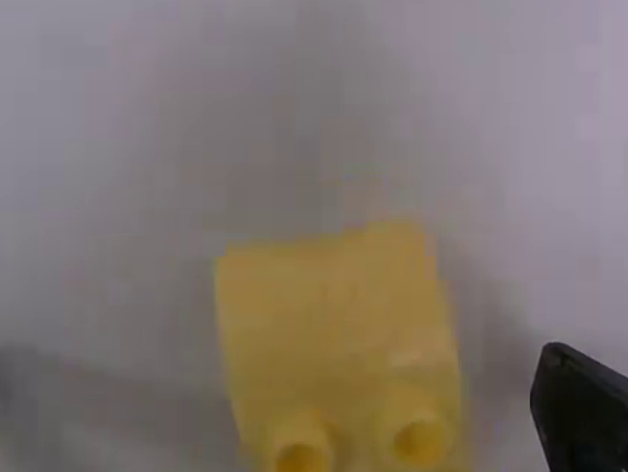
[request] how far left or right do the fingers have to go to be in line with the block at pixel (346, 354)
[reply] Right 1.2 cm.
